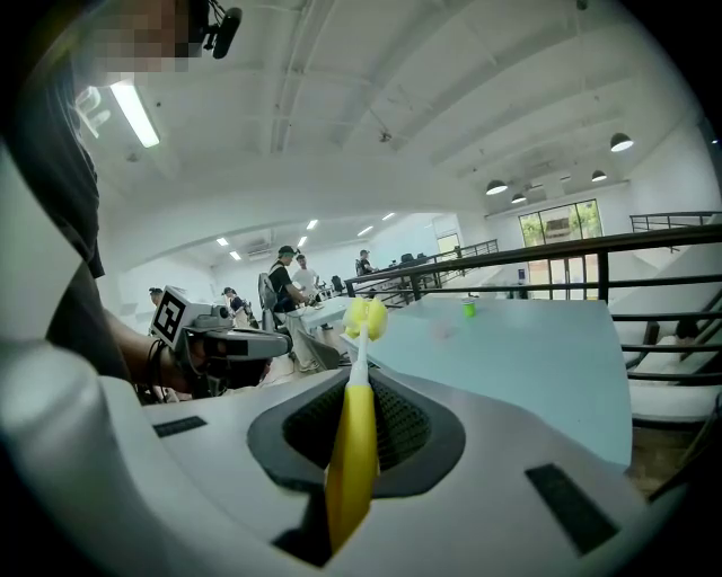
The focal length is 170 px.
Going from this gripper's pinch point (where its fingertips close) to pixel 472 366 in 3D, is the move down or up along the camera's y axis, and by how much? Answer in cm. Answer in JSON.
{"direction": "down", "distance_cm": 20.3}

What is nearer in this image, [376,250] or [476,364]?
[476,364]

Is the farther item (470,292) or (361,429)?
(470,292)

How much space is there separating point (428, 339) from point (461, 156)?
193.66 inches

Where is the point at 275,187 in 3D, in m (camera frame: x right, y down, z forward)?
(-1.322, -1.582, 2.341)

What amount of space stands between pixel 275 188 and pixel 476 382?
3.149 meters

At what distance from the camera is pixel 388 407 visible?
78 millimetres

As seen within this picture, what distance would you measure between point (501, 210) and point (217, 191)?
24.923 ft

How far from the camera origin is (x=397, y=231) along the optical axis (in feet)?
17.601

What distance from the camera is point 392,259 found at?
5354 millimetres

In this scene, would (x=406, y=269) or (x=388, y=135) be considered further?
(x=388, y=135)

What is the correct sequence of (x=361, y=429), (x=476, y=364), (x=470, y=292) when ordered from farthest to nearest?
1. (x=470, y=292)
2. (x=476, y=364)
3. (x=361, y=429)

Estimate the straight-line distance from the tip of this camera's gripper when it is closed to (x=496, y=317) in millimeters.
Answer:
885

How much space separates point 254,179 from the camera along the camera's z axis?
2.176 meters

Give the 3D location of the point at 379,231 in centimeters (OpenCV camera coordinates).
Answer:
(70.7, -183.2, 550.0)

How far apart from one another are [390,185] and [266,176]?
8.074 ft

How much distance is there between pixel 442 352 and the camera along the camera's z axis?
0.577m

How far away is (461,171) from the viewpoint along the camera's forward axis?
3886mm

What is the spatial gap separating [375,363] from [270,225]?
2.556 meters

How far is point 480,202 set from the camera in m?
4.836

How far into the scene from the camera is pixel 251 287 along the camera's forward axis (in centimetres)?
515.4

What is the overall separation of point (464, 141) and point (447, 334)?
4552mm

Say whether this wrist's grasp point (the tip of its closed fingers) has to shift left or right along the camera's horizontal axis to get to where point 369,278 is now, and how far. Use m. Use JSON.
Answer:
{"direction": "right", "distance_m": 0.151}

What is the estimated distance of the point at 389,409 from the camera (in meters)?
0.077

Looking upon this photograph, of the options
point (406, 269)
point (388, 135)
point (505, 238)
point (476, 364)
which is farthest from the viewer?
point (505, 238)

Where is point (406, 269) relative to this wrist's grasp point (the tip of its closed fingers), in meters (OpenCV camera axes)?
(0.467, -0.209, 1.476)

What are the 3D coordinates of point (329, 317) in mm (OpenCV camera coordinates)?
(-296, 323, 1735)
